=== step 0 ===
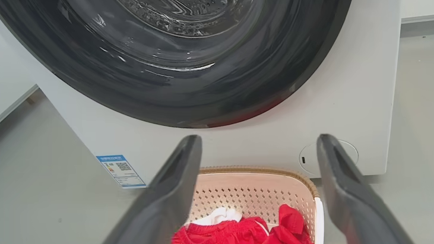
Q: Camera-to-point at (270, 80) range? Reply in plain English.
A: That's 16.1 in.
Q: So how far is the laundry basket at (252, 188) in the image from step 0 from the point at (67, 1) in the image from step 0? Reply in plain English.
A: That's roughly 15.6 in.
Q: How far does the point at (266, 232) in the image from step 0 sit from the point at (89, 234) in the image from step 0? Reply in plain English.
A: Approximately 17.4 in.
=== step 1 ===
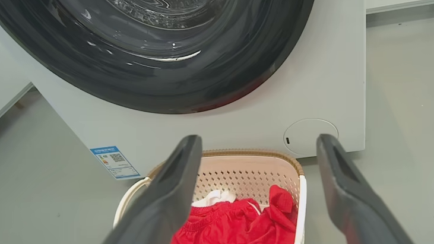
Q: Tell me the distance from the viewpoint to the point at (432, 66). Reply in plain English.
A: 29.2 in.
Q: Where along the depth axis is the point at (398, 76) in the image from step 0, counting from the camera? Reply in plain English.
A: The depth is 30.9 in.
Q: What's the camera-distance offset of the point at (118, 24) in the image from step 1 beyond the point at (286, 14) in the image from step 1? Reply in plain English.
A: Approximately 4.7 in.
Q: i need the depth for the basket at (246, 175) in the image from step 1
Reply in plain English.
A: 21.3 in from the camera.
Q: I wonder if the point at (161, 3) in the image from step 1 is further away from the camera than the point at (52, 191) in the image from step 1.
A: nope
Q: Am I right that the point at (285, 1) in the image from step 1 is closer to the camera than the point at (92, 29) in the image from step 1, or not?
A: yep
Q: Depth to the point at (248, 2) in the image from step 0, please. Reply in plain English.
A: The depth is 15.5 in.
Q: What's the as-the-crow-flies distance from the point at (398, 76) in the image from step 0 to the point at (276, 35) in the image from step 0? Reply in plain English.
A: 23.8 in or so.
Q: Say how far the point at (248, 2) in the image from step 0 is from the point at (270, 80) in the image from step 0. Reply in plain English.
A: Looks like 4.2 in.
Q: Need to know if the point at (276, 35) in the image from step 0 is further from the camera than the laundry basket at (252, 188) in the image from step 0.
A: nope
